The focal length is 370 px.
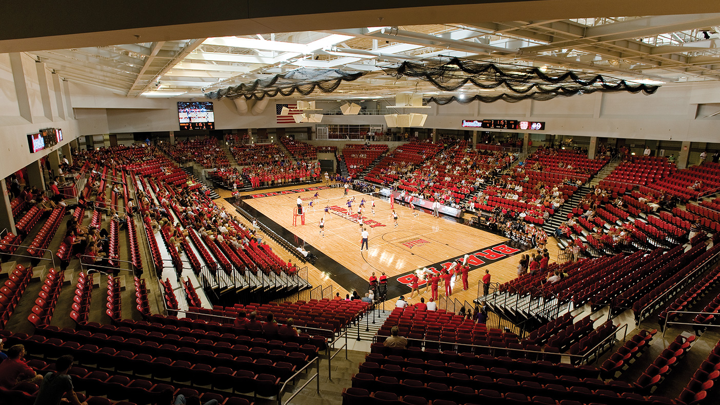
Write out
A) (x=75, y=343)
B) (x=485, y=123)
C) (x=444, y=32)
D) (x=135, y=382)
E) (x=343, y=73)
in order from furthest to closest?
(x=485, y=123)
(x=343, y=73)
(x=444, y=32)
(x=75, y=343)
(x=135, y=382)

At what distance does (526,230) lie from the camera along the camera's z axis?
1831 centimetres

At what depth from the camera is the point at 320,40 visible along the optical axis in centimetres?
874

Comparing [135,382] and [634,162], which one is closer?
[135,382]

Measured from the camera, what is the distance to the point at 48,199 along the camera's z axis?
14.2m

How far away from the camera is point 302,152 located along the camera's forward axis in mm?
39438

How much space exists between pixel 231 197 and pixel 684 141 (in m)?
29.0

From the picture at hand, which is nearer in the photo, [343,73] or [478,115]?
[343,73]

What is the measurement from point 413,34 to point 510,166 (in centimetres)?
2302

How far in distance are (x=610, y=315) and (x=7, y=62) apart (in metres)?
18.6

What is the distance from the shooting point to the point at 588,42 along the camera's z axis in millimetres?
8258

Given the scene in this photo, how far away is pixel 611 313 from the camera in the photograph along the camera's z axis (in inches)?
366

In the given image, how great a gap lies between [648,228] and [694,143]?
1038 cm

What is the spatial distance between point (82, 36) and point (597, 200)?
22.0 m

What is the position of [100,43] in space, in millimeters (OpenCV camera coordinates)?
(-2526, -1548, 3633)

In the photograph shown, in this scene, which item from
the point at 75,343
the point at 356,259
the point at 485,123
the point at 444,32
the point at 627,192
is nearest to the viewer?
the point at 75,343

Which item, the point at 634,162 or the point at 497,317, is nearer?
the point at 497,317

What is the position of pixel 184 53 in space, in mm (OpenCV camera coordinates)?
(-4308, -3654, 9164)

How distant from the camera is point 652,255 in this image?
12.3 meters

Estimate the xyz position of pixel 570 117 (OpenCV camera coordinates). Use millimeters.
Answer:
(14413, -5811, 25578)

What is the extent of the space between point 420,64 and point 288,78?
4351 millimetres

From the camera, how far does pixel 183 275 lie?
445 inches

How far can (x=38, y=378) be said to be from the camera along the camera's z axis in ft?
13.8
